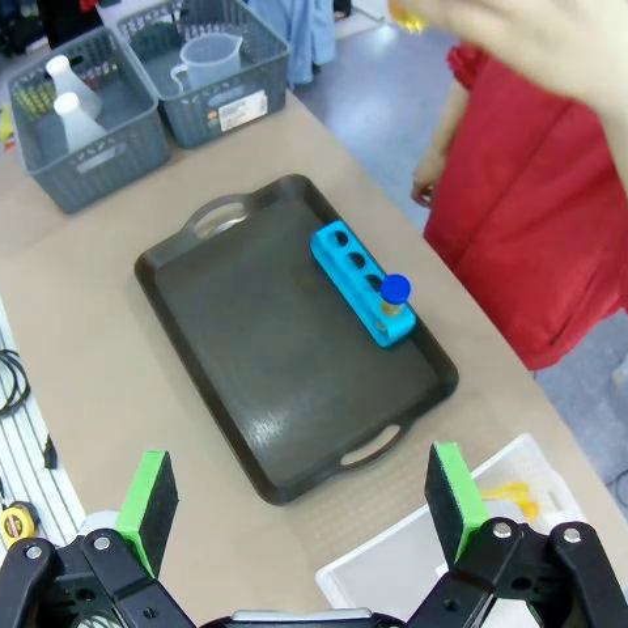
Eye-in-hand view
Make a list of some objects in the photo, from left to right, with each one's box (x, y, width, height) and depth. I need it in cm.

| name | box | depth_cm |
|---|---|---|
| yellow plastic object | [0, 502, 37, 45] | 62.3 |
| gray plastic basket | [8, 27, 162, 186] | 65.6 |
| white plastic bottle | [46, 55, 56, 65] | 67.9 |
| white plastic bottle | [54, 93, 52, 59] | 66.5 |
| gray plastic basket | [116, 0, 173, 148] | 78.9 |
| dark brown tray | [135, 175, 323, 329] | 59.4 |
| clear measuring cup | [170, 33, 73, 59] | 72.8 |
| blue tube rack | [310, 221, 106, 127] | 60.1 |
| white plastic tray | [315, 434, 270, 194] | 50.9 |
| vial with blue cap | [379, 273, 32, 44] | 51.2 |
| yellow plastic object | [481, 481, 58, 41] | 51.4 |

